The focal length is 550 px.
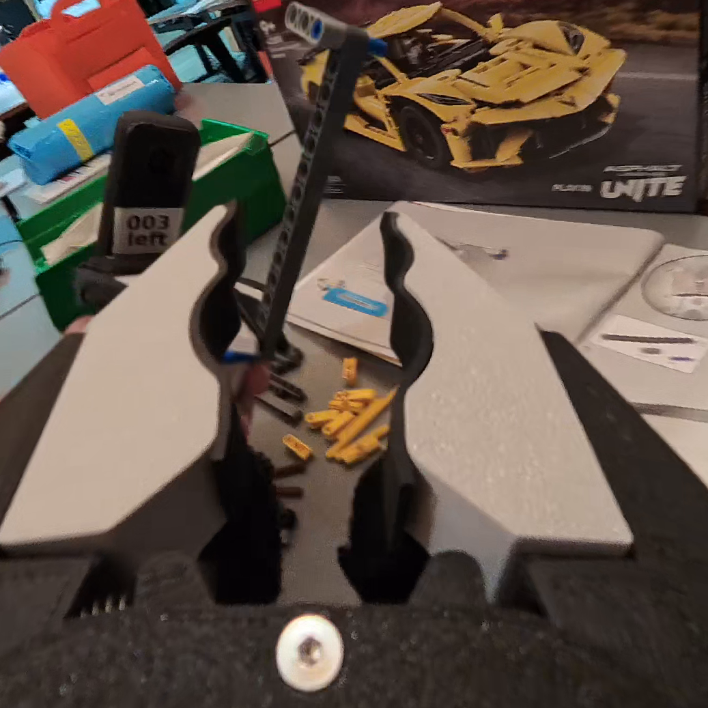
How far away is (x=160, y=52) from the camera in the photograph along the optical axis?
132.0 cm

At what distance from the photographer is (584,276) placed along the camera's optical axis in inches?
15.41

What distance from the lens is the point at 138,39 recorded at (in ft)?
4.15

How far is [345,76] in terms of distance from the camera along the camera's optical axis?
148 mm

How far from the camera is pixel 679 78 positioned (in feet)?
1.15

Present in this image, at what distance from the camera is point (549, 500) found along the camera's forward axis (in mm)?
72

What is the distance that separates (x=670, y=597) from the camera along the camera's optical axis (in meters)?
0.06

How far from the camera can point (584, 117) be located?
40.1cm

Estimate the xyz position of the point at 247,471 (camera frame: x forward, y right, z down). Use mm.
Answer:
(362, -70, 68)

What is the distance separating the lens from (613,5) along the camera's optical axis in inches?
13.24

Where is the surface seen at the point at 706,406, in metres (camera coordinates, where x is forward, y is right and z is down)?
(0.305, 0.181, 0.021)

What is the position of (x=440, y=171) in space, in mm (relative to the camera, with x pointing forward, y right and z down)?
(511, 81, -182)
